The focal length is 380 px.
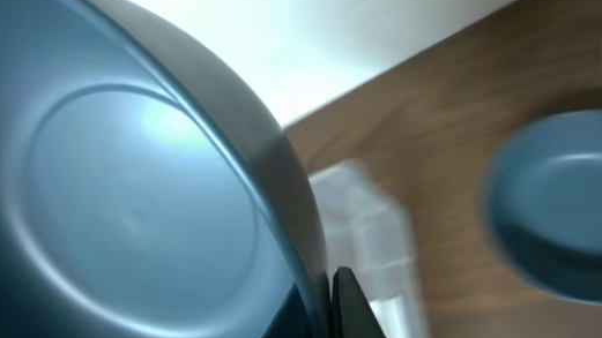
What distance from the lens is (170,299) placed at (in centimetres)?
14.7

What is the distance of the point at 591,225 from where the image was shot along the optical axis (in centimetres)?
34.4

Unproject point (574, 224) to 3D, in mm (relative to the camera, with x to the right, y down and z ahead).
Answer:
(271, 55, 353)

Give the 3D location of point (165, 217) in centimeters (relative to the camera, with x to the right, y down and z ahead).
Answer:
(-4.8, 1.7, 13.6)

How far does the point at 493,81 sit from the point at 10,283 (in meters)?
0.479

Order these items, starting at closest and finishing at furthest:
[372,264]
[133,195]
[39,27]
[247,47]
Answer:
[39,27] → [133,195] → [247,47] → [372,264]

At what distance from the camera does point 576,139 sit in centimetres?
34.7

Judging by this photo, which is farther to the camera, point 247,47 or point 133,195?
point 247,47

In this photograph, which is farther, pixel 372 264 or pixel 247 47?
pixel 372 264

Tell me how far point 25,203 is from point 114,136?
4.9 cm

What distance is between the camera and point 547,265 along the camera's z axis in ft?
1.139

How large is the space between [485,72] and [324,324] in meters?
0.471

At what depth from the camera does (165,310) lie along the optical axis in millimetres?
149

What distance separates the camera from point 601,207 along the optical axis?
342 mm

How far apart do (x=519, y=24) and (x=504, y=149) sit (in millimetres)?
191

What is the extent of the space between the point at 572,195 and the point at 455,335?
7.53 inches

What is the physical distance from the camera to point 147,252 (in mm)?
143

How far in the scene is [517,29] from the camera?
439 mm

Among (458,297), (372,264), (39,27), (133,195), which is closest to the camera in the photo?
(39,27)

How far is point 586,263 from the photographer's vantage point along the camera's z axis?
339mm

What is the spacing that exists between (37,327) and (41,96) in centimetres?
8.8

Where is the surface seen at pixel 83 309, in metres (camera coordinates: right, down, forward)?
(-0.086, 0.056, 0.154)

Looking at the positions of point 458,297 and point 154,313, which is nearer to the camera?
point 154,313
